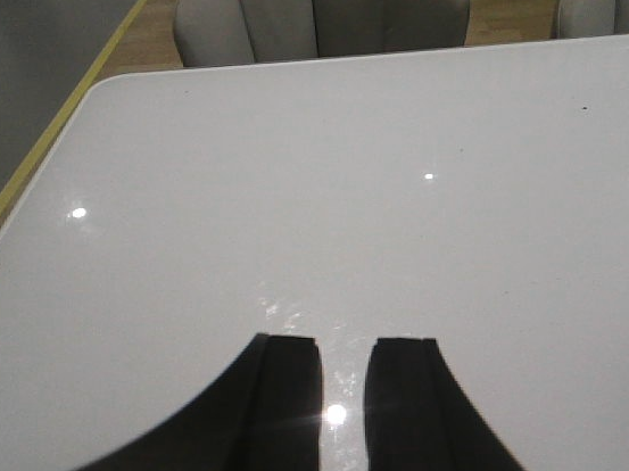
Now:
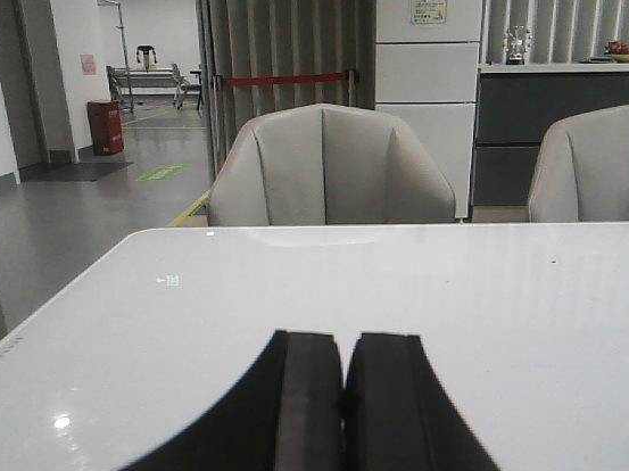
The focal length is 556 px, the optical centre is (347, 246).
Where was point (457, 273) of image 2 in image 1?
[471, 135]
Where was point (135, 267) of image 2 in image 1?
[104, 144]
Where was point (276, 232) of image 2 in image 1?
[262, 74]
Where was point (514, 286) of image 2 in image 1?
[536, 152]
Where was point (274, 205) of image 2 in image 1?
[253, 19]
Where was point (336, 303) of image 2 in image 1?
[334, 191]
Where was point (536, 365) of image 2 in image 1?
[557, 279]
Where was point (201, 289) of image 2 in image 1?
[183, 176]
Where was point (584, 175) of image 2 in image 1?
out of view
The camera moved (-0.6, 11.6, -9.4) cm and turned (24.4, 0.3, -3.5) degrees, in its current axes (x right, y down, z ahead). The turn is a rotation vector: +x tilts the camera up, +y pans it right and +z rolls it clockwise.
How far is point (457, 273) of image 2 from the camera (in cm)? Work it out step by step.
In image 1: (471, 135)
Lens distortion: small
Corrected for the turn = (471, 135) rotated by (-24.4, -0.3, 3.5) degrees = (468, 383)
Parallax in y = 383 − 273 = 110 px
Pixels from centre = 383 − 246 = 137 px
Depth = (focal length × move down − pixels from centre × move ahead) ÷ parallax = (556 × 11.6 − 137 × (-9.4)) ÷ 110 = (6449.6 − (-1287.8)) ÷ 110 = 7737.4 ÷ 110 = 70.3 cm
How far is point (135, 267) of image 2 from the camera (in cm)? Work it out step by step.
In image 1: (104, 144)
Lens distortion: small
Corrected for the turn = (104, 144) rotated by (-24.4, -0.3, 3.5) degrees = (98, 369)
Parallax in y = 369 − 267 = 102 px
Pixels from centre = 369 − 246 = 123 px
Depth = (focal length × move down − pixels from centre × move ahead) ÷ parallax = (556 × 11.6 − 123 × (-9.4)) ÷ 102 = (6449.6 − (-1156.2)) ÷ 102 = 7605.8 ÷ 102 = 74.6 cm
